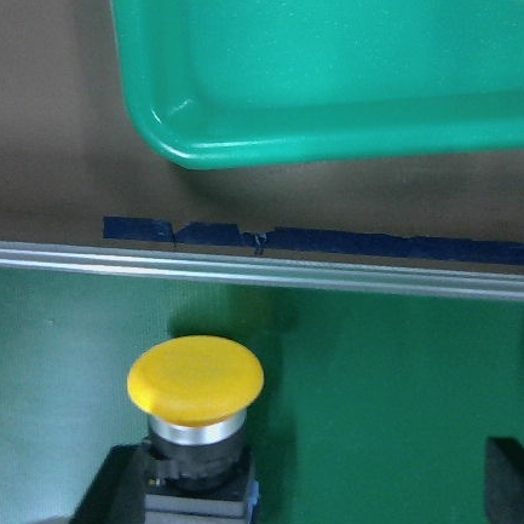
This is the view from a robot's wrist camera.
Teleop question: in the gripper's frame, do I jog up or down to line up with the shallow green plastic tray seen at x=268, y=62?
Up
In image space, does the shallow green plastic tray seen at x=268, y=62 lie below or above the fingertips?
Above
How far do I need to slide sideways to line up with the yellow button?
Left 3.3 centimeters
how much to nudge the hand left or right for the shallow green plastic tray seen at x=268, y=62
Left 1.2 centimeters
